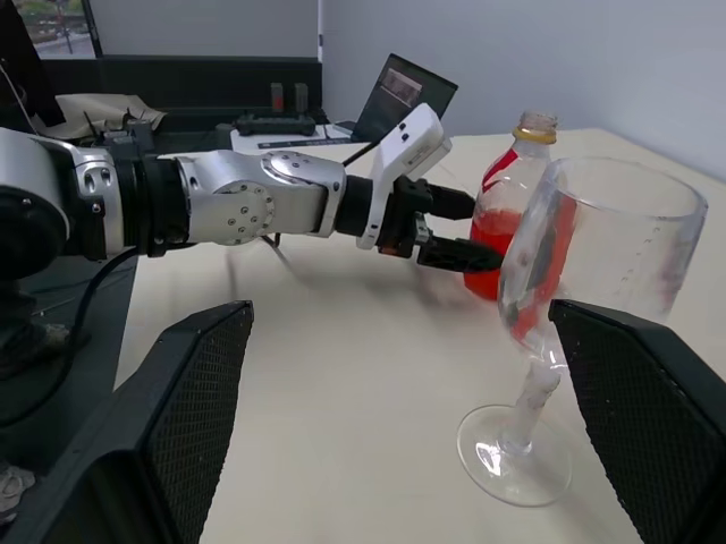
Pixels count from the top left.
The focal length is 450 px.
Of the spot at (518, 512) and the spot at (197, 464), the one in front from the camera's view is the spot at (197, 464).
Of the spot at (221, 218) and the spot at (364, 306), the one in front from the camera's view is the spot at (221, 218).
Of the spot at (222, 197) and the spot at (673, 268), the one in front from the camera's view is the spot at (673, 268).
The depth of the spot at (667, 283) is 16.6 centimeters.
